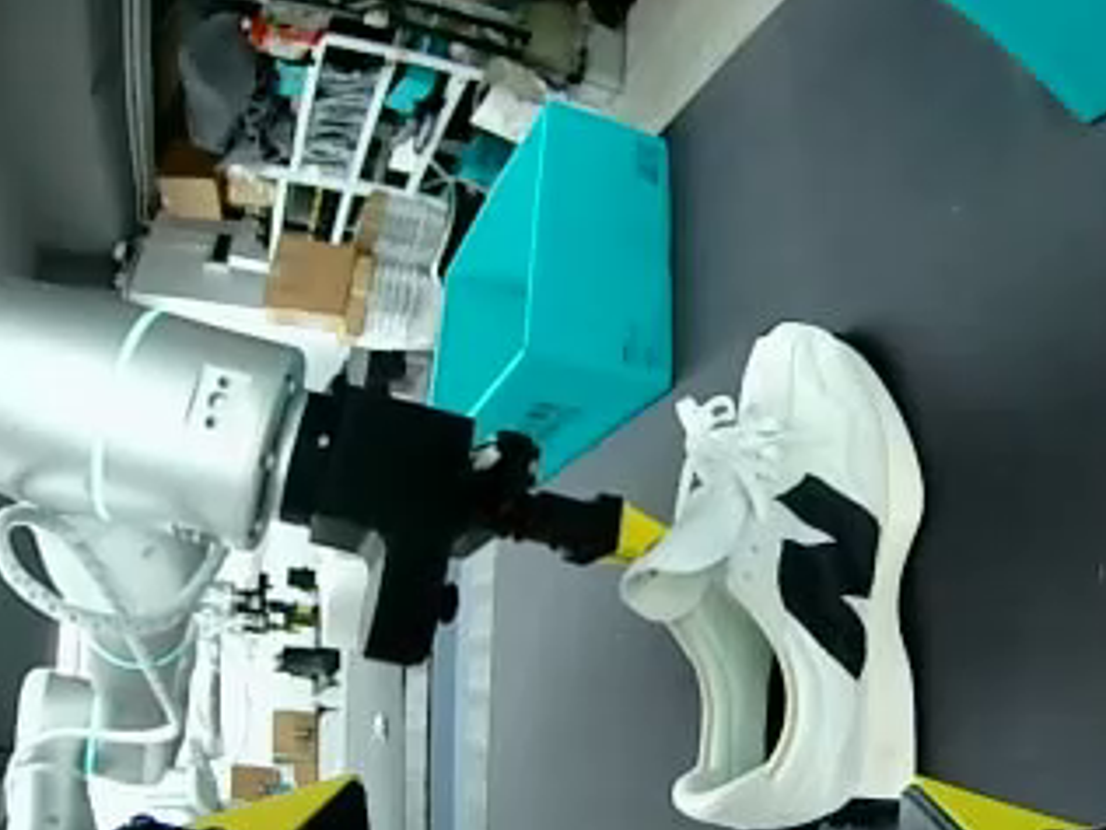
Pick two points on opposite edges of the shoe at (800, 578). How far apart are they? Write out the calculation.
True size ≈ 14.0 cm
Edges: (632, 572), (897, 582)
Size in pixels = √((897 − 632)² + (582 − 572)²) = 265 px
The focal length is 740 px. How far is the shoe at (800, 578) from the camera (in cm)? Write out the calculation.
Depth = focal length × true size ÷ size in pixels = 740 × 14.0 ÷ 265 = 39.1 cm
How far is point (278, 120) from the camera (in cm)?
310.6
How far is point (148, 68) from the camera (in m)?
3.050
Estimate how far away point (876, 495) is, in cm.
37.4
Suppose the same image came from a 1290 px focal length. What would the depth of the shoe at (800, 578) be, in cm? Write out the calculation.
Depth = focal length × true size ÷ size in pixels = 1290 × 14.0 ÷ 265 = 68.2 cm
